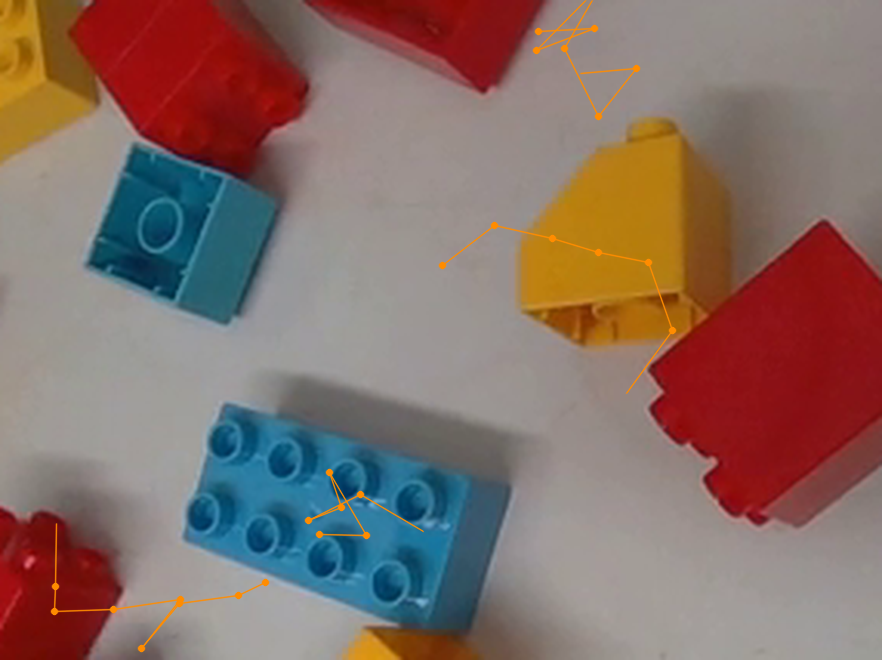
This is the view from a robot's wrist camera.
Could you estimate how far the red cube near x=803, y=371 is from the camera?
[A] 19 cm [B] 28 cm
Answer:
A
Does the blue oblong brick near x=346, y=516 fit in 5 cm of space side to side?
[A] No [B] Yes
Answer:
B
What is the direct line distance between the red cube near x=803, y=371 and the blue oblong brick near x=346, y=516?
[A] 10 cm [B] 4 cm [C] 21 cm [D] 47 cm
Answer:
A
